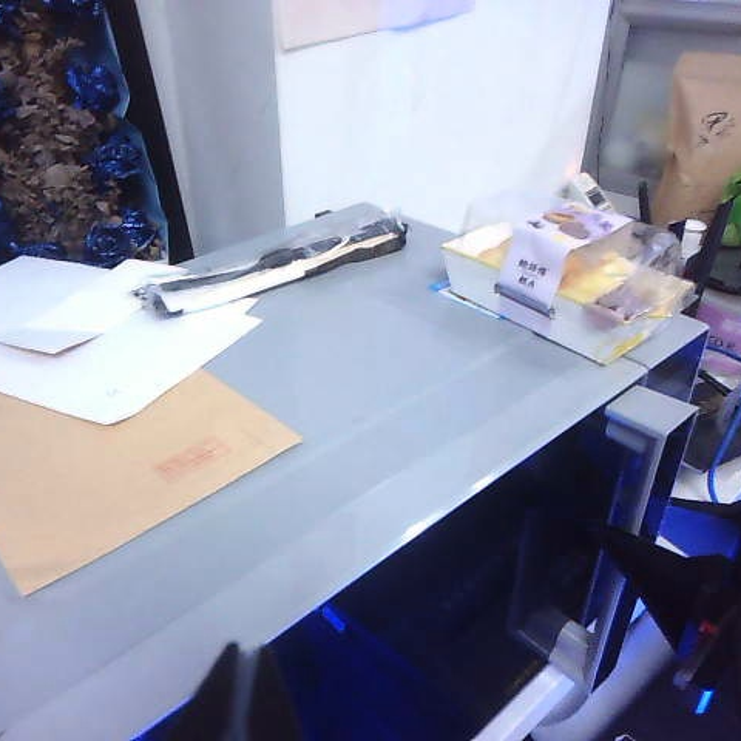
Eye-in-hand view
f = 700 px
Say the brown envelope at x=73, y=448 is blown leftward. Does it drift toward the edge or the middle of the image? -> the edge
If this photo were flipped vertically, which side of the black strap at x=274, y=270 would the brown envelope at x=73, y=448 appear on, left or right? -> left
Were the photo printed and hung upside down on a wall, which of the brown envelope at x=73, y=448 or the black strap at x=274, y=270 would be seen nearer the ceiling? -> the brown envelope
